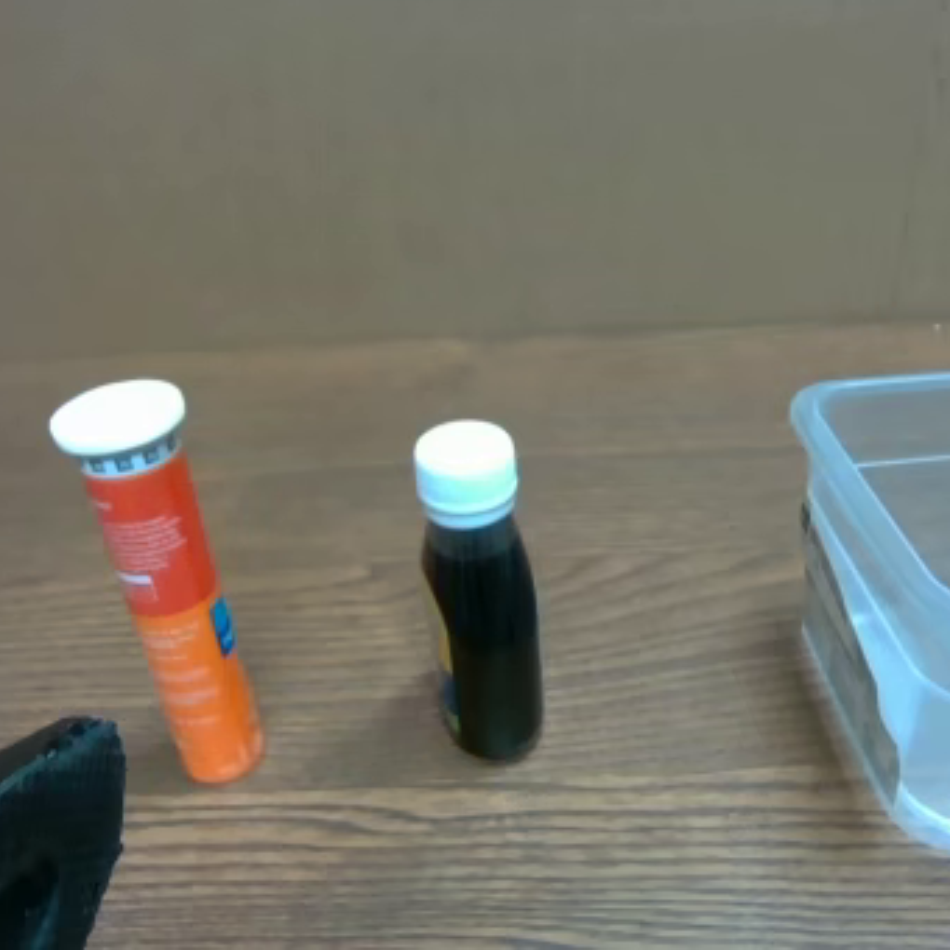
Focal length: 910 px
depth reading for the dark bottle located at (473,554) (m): 0.268
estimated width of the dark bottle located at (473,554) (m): 0.032
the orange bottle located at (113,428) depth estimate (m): 0.238
